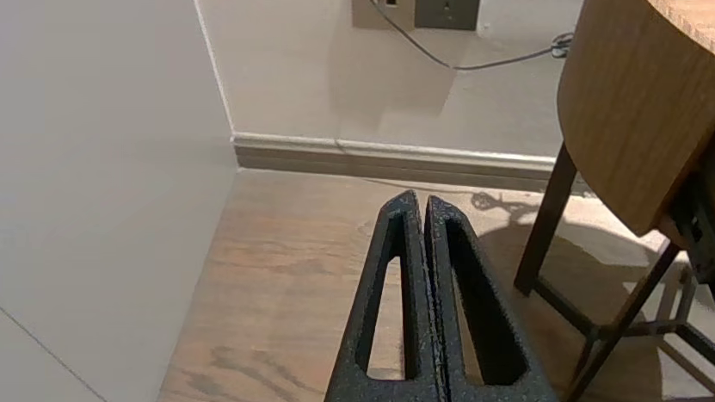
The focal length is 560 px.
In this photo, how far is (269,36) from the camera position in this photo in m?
0.789

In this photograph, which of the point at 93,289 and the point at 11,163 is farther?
the point at 93,289

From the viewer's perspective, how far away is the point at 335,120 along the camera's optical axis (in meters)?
0.887

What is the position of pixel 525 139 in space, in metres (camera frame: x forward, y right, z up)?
(0.859, 0.257, 0.094)

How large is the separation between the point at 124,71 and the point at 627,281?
73.8cm

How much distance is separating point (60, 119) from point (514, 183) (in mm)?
657

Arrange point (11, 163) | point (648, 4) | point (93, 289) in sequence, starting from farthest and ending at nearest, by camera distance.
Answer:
1. point (93, 289)
2. point (11, 163)
3. point (648, 4)

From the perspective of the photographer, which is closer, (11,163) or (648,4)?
(648,4)

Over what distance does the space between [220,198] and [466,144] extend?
15.68 inches

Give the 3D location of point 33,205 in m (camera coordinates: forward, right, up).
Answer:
(0.489, -0.281, -0.004)

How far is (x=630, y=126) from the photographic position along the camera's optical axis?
36.4cm

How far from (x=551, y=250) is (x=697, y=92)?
0.586 metres

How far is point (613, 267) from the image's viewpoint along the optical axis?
842mm

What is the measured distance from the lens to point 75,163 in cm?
54.3

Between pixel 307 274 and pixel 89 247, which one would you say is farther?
pixel 307 274

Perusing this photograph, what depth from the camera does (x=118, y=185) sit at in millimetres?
613

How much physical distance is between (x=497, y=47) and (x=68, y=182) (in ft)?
1.773

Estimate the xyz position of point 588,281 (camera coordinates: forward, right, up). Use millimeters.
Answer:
(828, 347, -123)

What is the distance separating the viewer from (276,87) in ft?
2.805

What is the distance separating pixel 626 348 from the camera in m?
0.751

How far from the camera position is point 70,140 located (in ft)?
1.749

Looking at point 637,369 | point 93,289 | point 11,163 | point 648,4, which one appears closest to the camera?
point 648,4

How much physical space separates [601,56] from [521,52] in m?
0.394
